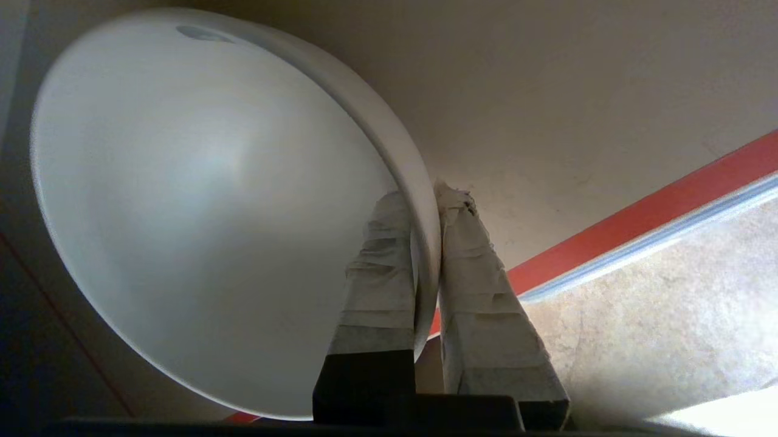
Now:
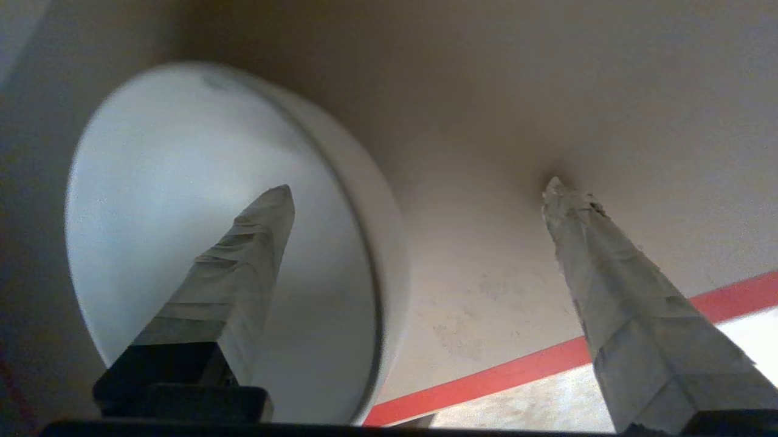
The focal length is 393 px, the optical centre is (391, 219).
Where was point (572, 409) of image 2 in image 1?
[624, 339]
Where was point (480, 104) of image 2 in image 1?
out of view
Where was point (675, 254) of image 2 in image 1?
[687, 125]
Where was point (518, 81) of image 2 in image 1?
out of view
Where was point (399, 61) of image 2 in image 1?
out of view
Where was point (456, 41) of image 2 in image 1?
out of view
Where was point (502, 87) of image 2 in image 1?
out of view
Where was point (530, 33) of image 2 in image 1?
out of view
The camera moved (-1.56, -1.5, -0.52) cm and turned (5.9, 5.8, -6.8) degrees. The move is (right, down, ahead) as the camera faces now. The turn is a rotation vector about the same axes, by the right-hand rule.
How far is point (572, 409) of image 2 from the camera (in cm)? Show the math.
Same point in image 1: (624, 339)
Lens distortion: small
With the camera's turn undone = (624, 339) rotated by (-5.9, -5.8, 6.8) degrees = (564, 402)
Parallax in x = 564 − 572 = -8 px, too small to triangulate
Depth by eye ≈ 60.6 cm
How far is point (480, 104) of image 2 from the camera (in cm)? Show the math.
Same point in image 1: out of view, so can't triangulate
Depth by eye ≈ 12.1 cm
